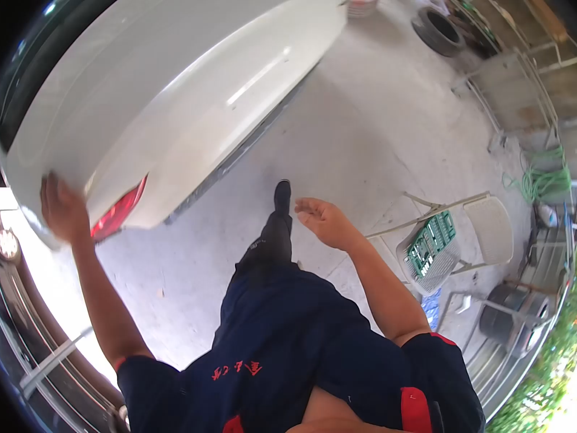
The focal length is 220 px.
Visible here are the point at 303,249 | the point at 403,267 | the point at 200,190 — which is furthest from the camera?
the point at 303,249

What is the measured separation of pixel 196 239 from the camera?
1.34m

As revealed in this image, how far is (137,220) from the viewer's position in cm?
51.9

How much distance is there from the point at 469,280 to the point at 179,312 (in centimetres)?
261.0

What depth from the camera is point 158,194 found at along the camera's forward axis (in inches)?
20.97

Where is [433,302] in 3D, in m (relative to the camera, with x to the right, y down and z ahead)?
(1.311, 0.783, 1.582)

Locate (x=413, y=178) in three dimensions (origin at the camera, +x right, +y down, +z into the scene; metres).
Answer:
(0.955, -0.299, 1.487)

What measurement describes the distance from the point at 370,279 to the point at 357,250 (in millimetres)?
62

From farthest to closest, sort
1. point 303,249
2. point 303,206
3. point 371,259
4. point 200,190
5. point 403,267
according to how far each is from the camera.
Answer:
point 303,249 > point 403,267 > point 200,190 > point 303,206 > point 371,259

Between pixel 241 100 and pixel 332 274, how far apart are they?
1219mm

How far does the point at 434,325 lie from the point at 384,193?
1.39 m

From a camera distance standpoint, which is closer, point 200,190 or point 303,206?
point 303,206

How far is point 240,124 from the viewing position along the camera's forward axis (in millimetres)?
612

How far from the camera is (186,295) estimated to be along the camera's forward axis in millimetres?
1360

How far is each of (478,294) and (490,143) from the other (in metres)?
1.74

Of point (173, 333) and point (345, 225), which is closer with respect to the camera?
point (345, 225)

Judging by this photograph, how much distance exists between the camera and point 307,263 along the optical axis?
4.518ft

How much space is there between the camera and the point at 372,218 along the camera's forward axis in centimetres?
149.6

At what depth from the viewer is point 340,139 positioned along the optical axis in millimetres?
1462

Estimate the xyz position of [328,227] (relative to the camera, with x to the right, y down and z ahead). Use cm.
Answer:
(7.6, 2.0, 41.6)

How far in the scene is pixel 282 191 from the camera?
128.8cm

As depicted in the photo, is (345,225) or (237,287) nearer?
(345,225)

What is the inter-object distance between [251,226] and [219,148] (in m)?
0.85
